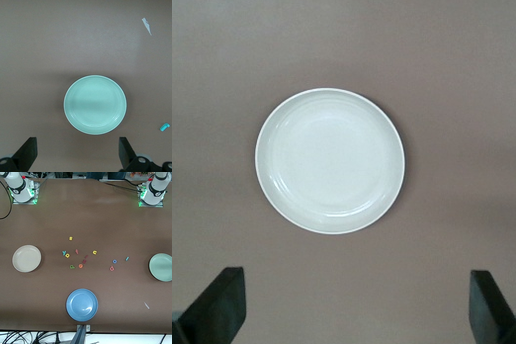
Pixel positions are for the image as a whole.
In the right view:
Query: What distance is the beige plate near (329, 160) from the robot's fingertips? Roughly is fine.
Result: Estimated at 14 inches.
